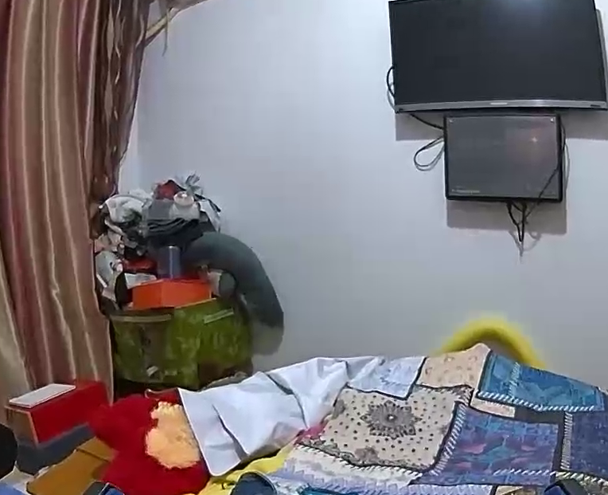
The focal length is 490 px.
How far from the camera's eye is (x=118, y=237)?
2.148 metres

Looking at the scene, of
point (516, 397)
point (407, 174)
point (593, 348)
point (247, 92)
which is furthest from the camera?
point (247, 92)

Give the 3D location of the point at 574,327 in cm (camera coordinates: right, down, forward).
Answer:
(93.3, 24.4, 149.1)

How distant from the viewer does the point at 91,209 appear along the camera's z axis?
214.2 centimetres

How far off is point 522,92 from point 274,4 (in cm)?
114.5

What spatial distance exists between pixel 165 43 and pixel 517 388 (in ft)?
7.502

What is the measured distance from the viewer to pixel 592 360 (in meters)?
1.459

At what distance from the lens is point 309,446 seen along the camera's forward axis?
2.559 feet

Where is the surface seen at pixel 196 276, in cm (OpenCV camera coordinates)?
(-42.5, 10.5, 189.8)

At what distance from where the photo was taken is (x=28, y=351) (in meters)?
1.758

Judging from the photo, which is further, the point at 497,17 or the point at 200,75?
the point at 200,75

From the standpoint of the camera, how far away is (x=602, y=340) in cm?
143.9

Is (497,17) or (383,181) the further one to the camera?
(383,181)

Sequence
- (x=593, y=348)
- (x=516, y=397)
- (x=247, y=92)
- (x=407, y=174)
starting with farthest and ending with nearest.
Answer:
1. (x=247, y=92)
2. (x=407, y=174)
3. (x=593, y=348)
4. (x=516, y=397)

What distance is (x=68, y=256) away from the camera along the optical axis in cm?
190.2

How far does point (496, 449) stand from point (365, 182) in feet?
4.148

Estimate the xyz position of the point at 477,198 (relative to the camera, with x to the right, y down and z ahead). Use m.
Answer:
(0.580, -0.179, 1.586)

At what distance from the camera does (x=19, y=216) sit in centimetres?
177.7

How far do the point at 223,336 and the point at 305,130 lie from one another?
895 mm

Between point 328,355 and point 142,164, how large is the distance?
4.489ft

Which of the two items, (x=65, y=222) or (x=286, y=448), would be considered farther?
(x=65, y=222)

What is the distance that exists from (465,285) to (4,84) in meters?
2.021

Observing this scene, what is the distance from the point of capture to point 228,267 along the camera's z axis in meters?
1.910
